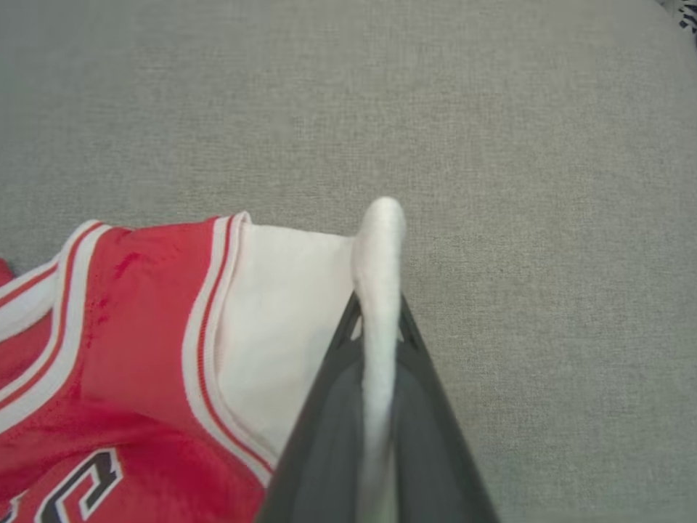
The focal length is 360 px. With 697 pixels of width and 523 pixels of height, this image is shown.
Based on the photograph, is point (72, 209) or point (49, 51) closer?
point (72, 209)

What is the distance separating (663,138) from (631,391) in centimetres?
16.8

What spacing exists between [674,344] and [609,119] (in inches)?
5.79

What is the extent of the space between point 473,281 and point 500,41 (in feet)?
0.572

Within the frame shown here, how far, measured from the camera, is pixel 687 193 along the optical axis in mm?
216

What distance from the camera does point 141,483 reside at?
0.152 metres

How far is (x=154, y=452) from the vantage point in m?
0.161

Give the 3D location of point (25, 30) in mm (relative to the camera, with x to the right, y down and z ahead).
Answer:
(-248, -178, 266)

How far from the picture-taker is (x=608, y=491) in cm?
17.8

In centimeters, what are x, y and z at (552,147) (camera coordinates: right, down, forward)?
(13.0, -7.2, 21.9)

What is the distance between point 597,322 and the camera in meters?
0.196

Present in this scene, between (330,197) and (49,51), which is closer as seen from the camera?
(330,197)

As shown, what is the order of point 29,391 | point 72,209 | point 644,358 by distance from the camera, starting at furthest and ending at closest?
1. point 72,209
2. point 644,358
3. point 29,391

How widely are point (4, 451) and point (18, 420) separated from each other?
14mm

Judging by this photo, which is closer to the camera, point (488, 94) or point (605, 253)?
point (605, 253)

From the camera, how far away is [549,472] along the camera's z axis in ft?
0.594

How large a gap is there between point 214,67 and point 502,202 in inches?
8.25

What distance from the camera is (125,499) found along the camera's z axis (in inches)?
5.83

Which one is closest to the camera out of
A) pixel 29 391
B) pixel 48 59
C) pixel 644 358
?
pixel 29 391

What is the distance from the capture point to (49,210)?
8.65 inches

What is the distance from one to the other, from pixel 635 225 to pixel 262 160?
0.767 ft

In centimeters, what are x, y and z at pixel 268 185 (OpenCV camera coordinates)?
(-4.8, -4.6, 21.7)

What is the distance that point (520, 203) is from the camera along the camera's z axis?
0.691ft
